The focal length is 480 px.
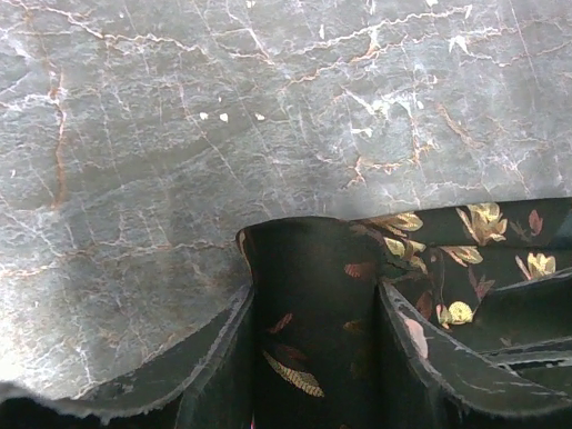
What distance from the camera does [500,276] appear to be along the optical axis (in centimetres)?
21.1

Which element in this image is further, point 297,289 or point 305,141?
point 305,141

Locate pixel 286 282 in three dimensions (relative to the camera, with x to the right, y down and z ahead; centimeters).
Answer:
(0.0, 1.7, 12.2)

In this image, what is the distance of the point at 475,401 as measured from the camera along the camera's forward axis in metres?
0.061

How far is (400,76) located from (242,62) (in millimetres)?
71

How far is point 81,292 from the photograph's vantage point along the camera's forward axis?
15.2 centimetres

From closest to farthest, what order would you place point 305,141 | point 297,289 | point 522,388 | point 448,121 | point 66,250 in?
point 522,388 → point 297,289 → point 66,250 → point 305,141 → point 448,121

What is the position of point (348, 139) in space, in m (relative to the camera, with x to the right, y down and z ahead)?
(0.026, -0.030, 0.194)

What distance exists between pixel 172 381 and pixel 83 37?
12.4 centimetres

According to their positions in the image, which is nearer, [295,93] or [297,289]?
[297,289]

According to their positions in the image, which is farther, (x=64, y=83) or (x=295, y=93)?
(x=295, y=93)

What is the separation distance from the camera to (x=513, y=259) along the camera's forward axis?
215mm

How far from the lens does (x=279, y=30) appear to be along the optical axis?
187 mm

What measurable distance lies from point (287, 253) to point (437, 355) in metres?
0.048

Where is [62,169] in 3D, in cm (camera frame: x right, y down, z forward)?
(-6.8, -1.4, 15.3)

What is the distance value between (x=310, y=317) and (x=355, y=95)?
11.1 centimetres

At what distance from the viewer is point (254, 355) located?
12.3 centimetres

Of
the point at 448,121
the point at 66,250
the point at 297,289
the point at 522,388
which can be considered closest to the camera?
the point at 522,388

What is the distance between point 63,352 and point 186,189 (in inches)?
2.49

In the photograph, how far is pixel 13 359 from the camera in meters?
0.143

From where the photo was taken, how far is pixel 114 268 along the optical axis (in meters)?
0.156

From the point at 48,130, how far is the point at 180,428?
0.120 meters

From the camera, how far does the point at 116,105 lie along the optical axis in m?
0.161
